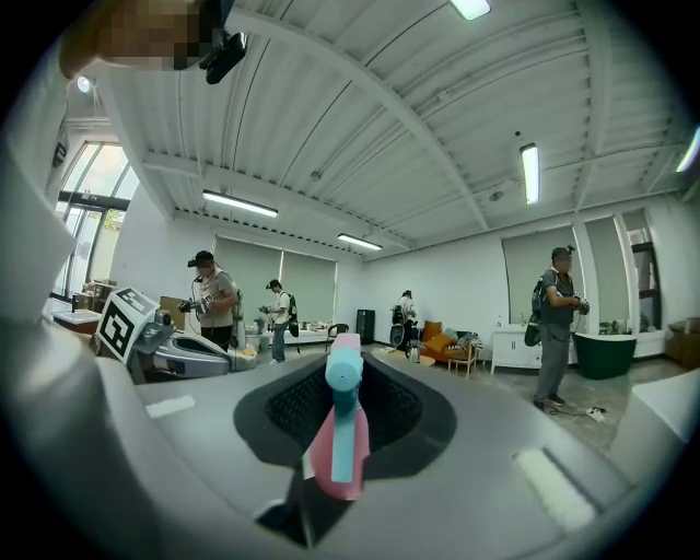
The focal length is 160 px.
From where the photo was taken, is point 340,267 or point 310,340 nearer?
point 310,340

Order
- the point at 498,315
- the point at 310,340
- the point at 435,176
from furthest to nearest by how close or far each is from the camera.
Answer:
the point at 310,340 → the point at 498,315 → the point at 435,176

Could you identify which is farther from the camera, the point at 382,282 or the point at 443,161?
the point at 382,282

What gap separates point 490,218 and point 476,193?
1.210 metres

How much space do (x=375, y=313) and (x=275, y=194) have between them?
4182 millimetres

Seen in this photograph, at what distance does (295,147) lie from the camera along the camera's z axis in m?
1.583

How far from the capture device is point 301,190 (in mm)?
2394

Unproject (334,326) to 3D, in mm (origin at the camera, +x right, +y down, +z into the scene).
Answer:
(-397, 1297, 4130)

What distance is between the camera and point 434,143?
124.8 cm

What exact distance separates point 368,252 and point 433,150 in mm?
4163

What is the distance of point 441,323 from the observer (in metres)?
3.443

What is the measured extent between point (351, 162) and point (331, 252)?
134.02 inches

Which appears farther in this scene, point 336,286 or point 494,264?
point 336,286

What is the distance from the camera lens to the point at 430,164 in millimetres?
1729

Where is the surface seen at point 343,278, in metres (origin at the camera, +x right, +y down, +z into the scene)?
(-0.181, 0.078, 5.256)

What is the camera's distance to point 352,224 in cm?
306.0

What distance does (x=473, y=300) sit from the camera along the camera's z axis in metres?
3.019

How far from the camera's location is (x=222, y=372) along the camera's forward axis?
0.583ft

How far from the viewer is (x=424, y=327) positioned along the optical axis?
3631 millimetres

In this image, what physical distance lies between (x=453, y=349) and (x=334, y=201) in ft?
11.334

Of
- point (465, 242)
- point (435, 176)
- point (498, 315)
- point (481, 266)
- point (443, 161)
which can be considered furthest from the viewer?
point (465, 242)

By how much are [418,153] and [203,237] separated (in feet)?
14.991

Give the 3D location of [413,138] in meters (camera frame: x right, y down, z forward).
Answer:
(0.684, -1.465, 1.401)
